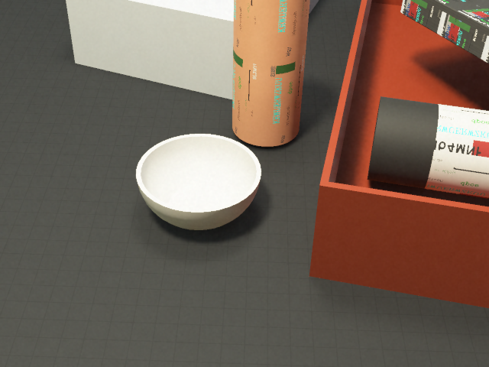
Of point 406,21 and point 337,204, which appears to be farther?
point 406,21

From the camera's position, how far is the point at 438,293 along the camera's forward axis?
440 millimetres

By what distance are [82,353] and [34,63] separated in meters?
0.33

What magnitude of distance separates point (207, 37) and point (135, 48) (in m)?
0.07

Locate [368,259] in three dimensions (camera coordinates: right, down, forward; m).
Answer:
(0.075, 0.046, 0.435)

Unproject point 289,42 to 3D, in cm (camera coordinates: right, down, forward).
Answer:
(3.1, -9.7, 49.7)

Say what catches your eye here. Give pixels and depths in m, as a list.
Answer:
- bowl [199,180]: 0.517 m

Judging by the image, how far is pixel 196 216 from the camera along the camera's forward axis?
45.2cm

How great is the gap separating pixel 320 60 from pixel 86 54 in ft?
0.69

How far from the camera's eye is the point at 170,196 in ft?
1.66

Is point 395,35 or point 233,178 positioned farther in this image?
point 395,35

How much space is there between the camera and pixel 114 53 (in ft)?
2.05

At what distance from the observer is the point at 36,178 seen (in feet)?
1.72

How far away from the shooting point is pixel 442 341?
0.42 meters

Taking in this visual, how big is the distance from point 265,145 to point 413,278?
16.7 cm

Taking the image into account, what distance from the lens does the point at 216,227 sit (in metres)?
0.47

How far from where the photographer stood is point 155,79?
62.6cm

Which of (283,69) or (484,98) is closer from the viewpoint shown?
(283,69)
